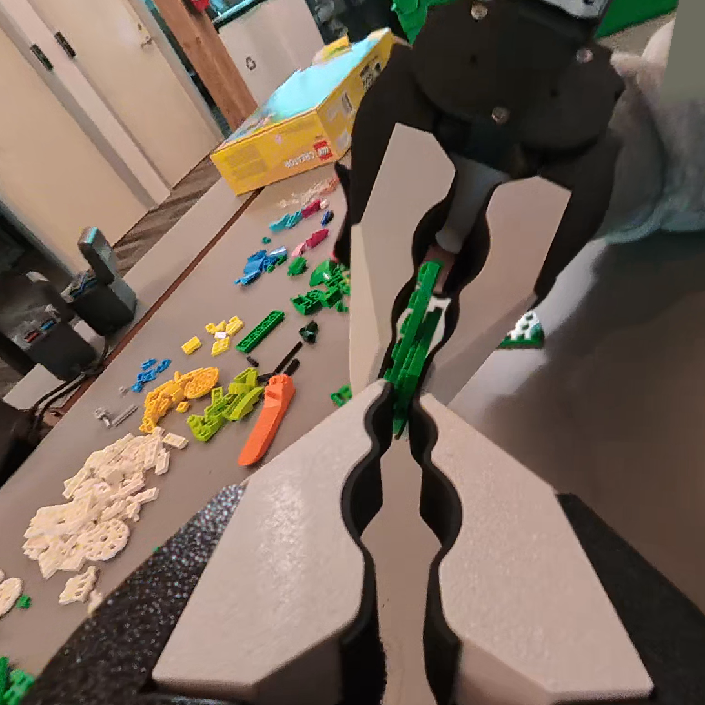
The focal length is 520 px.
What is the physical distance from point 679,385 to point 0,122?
474.1cm

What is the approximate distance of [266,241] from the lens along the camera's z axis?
613 millimetres

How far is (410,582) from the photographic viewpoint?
207mm

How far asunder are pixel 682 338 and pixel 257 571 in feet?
0.785

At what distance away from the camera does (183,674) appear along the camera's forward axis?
6.0 centimetres

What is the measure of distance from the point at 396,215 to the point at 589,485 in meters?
0.131

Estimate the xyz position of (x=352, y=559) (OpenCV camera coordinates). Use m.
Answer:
(0.000, 0.033, 0.076)

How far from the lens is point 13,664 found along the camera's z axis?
287 millimetres

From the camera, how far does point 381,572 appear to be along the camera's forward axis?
0.218 meters

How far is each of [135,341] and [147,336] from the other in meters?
0.016

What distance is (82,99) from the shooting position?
443.6cm

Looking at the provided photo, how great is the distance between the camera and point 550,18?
0.205 meters

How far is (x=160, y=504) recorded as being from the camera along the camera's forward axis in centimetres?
33.7

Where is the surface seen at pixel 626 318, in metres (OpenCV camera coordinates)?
(0.143, -0.015, 0.266)

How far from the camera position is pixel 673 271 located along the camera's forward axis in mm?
277

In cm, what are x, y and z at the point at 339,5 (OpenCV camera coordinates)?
(-5.8, -282.5, 504.6)
